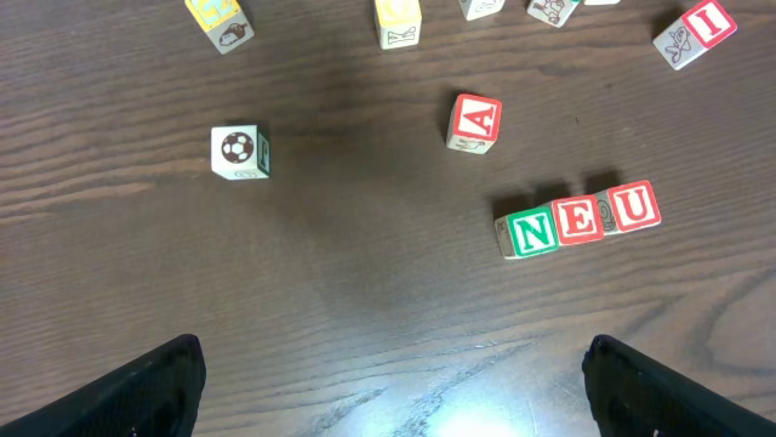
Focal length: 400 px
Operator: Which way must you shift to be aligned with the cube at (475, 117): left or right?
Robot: right
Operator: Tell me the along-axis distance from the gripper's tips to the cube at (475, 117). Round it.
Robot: ~0.19 metres
